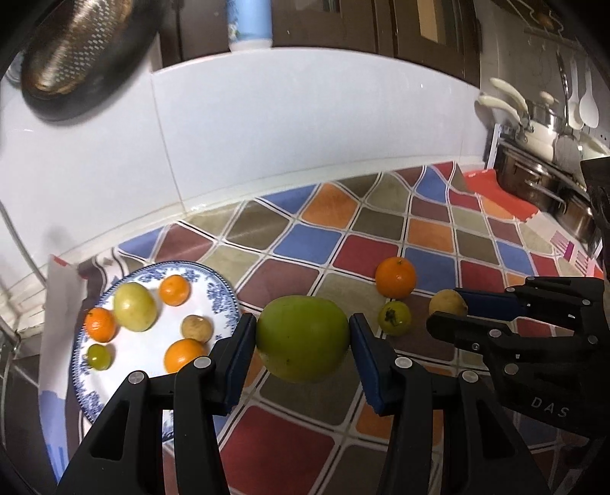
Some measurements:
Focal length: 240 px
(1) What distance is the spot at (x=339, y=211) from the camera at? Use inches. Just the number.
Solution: 13.4
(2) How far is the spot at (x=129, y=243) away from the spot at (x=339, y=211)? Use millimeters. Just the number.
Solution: 309
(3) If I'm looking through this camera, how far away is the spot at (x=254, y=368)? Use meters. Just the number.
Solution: 0.173
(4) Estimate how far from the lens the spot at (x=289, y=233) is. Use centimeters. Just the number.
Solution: 31.4
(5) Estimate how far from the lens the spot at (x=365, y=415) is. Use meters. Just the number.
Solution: 0.138
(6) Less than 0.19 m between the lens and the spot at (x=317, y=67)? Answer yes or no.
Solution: no
